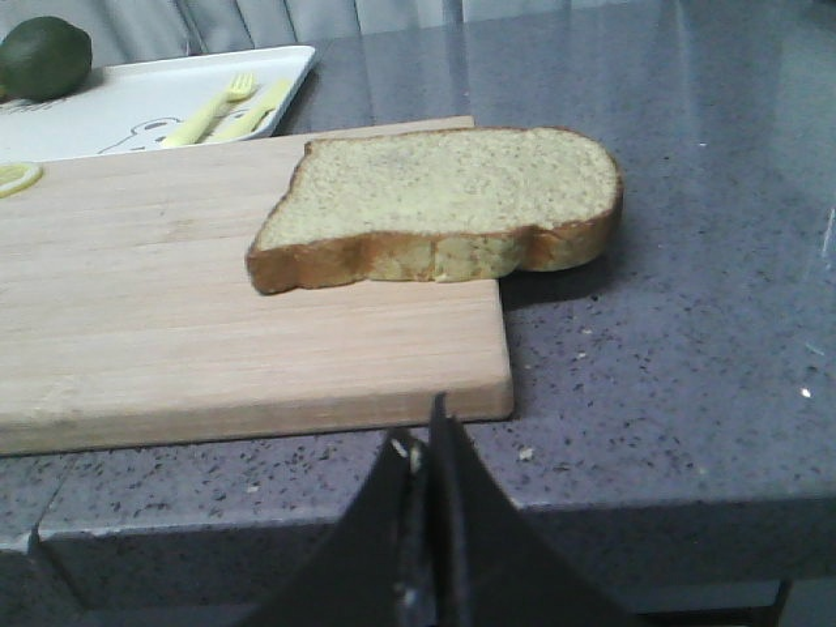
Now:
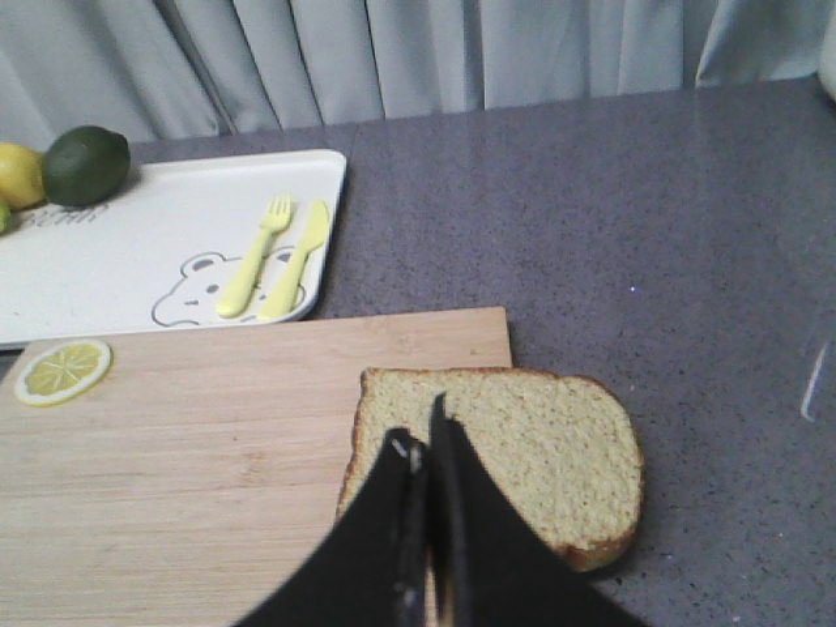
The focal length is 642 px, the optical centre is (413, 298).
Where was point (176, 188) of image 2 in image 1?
[139, 84]
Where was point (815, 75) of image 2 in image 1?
out of view
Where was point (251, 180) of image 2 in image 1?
[217, 75]
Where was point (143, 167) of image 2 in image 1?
[106, 71]
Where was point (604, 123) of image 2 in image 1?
[584, 22]
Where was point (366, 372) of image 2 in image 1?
[311, 142]
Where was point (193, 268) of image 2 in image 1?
[145, 128]
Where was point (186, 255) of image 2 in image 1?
[139, 121]
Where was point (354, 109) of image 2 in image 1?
[330, 25]
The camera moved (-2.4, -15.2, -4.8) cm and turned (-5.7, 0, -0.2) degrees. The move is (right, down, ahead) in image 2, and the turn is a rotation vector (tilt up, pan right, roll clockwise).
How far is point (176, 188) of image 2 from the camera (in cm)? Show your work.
In image 1: (139, 84)
Lens distortion: small
Without the rotation = (139, 84) rotated by (5.7, 0, 0.2) degrees = (129, 9)
Shift in y = 9 - 188 = -179 px
Pixels from centre = 9 - 298 = -289 px
Depth = (focal length * move down - pixels from centre * move ahead) / shift = (642 * (-15.2) - (-289) * (-4.8)) / (-179) = (-9758.4 - 1387.2) / (-179) = -11145.6 / (-179) = 62.3 cm
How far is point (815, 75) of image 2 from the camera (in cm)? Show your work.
In image 1: out of view, so can't triangulate
Depth by eye ≈ 67.4 cm
